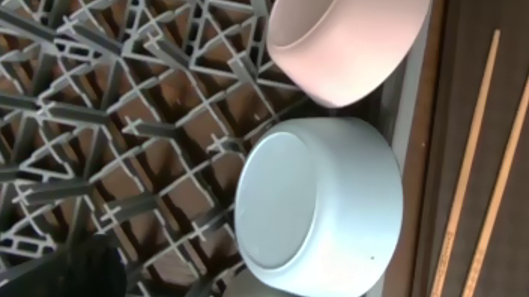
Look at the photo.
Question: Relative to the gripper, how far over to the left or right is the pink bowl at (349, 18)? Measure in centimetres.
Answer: 1.5 cm to the right

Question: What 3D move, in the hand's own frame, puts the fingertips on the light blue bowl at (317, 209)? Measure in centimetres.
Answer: 0.2 cm to the left, 9.7 cm down, 13.6 cm forward

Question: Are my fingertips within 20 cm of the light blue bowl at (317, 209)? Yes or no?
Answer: Yes

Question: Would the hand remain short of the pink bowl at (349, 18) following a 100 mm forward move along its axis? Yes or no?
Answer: Yes

